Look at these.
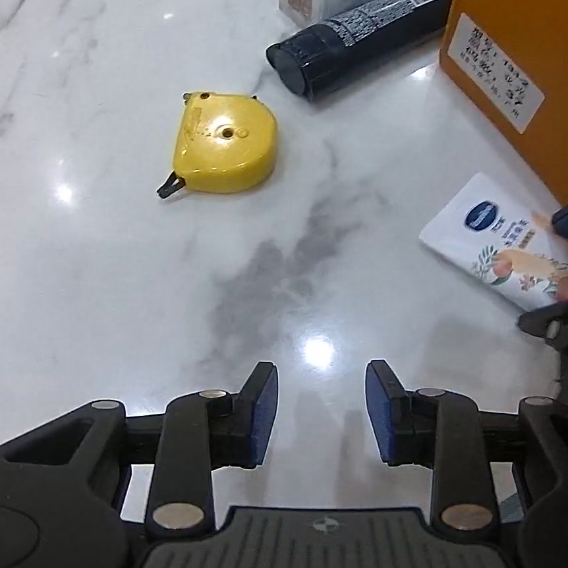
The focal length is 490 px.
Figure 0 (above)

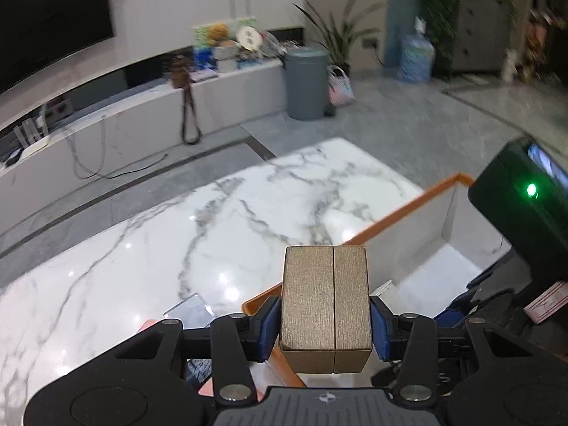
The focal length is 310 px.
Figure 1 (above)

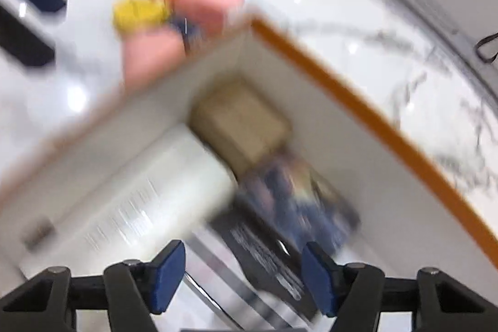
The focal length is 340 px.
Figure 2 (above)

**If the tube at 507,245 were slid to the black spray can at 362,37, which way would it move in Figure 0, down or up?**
up

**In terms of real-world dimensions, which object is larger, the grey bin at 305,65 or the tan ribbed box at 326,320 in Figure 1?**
the grey bin

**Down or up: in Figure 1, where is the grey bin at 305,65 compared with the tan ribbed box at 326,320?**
up

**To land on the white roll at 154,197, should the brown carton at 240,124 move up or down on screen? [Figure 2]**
down

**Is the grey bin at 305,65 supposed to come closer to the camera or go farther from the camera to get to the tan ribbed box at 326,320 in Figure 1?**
closer

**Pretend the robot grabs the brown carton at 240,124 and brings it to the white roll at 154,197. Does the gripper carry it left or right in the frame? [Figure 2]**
left

